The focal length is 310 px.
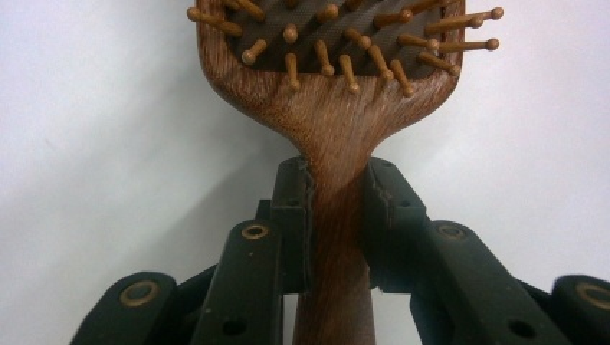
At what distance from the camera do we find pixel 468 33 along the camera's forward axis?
0.535ft

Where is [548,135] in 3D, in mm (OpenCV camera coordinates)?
(127, -19, 161)

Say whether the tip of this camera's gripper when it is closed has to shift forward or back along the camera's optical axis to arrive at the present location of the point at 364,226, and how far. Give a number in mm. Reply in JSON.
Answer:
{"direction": "back", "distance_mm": 25}

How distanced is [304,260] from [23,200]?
0.418 ft

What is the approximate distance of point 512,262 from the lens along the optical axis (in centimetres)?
15.0

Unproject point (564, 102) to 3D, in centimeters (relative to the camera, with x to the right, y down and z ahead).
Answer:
(13.8, -3.7, 16.5)

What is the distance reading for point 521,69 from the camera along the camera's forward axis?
0.16m

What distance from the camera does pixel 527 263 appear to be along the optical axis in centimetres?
15.1

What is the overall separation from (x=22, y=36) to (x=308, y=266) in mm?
161

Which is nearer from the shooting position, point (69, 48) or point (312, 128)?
point (312, 128)

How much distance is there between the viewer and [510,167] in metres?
0.16

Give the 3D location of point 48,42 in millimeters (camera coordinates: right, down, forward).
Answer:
(-114, -58, 137)

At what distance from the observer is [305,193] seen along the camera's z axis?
79 millimetres

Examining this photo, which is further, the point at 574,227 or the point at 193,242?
the point at 574,227

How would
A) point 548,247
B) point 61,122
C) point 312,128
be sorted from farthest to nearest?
point 548,247 → point 61,122 → point 312,128

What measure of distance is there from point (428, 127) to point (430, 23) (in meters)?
0.08

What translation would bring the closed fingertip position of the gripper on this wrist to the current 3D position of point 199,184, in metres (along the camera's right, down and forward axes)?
(-0.056, 0.003, 0.026)

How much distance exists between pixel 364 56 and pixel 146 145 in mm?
102

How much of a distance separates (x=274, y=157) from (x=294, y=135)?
0.182 feet

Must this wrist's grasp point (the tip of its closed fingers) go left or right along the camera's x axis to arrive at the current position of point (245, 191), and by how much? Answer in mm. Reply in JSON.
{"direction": "left", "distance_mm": 36}

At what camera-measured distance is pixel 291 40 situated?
8.2 cm

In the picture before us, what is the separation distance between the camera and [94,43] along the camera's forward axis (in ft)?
0.46

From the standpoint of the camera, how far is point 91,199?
131 millimetres

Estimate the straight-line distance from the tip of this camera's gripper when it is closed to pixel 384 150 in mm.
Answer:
49

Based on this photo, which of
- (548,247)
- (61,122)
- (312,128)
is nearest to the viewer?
(312,128)

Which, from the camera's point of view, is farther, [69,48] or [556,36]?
[556,36]

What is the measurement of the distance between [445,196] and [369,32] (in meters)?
0.10
